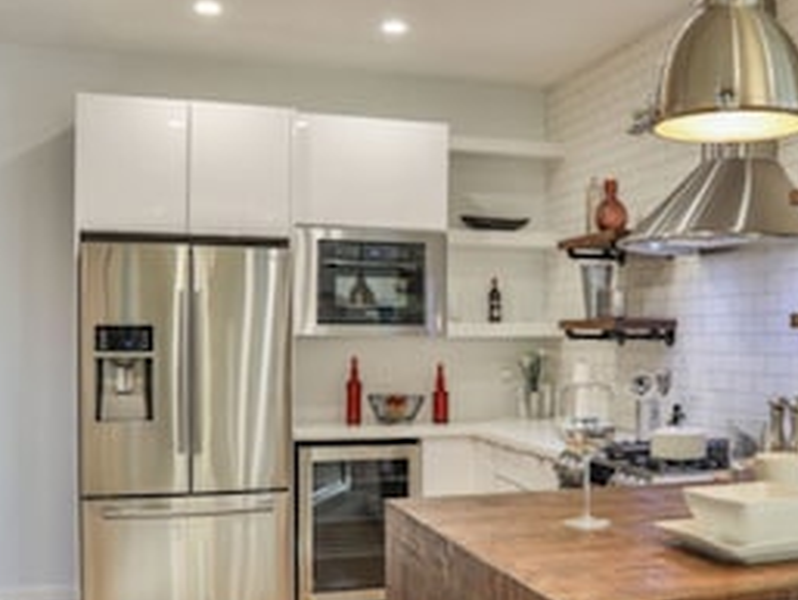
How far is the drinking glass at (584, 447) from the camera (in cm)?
204.1
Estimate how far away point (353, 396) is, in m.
5.50
